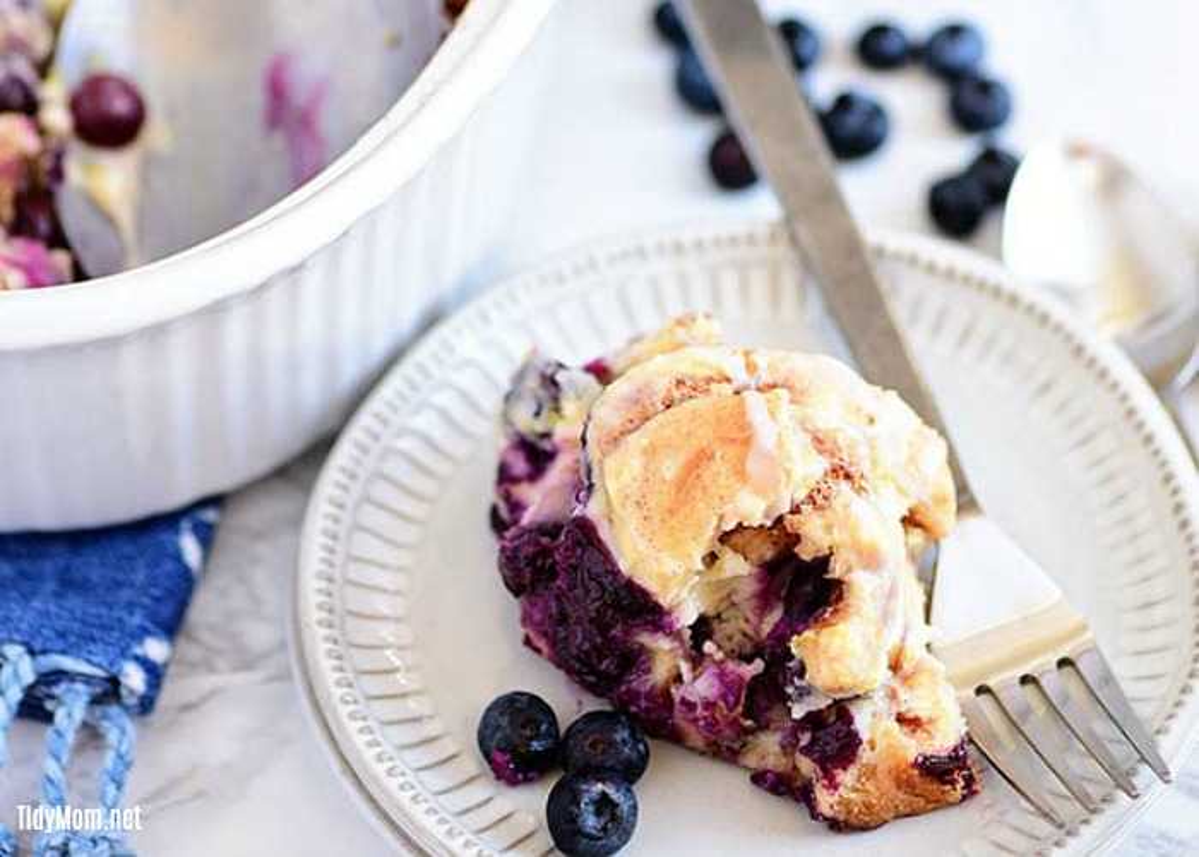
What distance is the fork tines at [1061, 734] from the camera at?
0.414 metres

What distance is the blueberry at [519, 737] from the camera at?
0.420 metres

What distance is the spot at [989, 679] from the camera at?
0.419 metres

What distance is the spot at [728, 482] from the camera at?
0.403 metres

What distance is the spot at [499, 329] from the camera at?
0.485 metres

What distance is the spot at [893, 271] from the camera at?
0.489 metres

